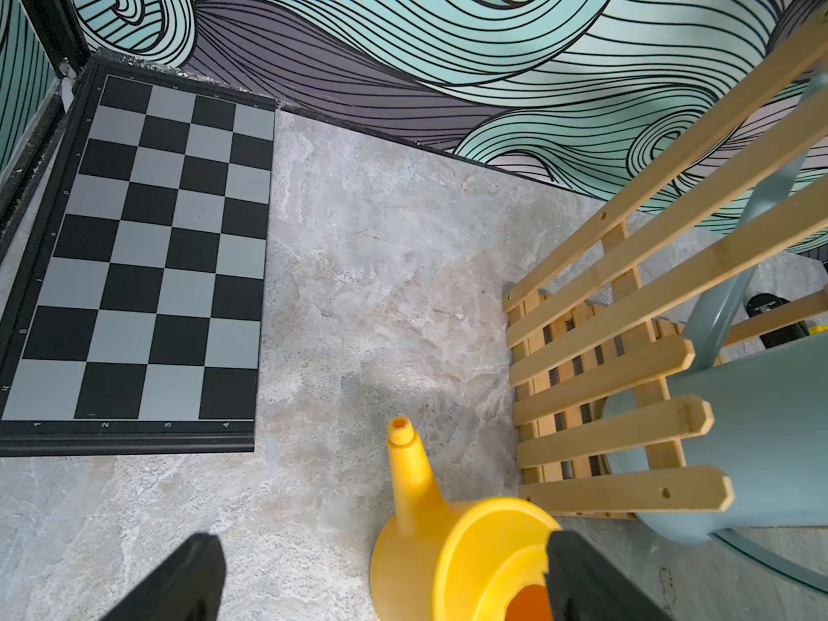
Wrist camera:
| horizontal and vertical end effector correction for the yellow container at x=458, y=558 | Right by 1.6in, down by 4.0in |
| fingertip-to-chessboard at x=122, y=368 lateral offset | Left by 6.9in |
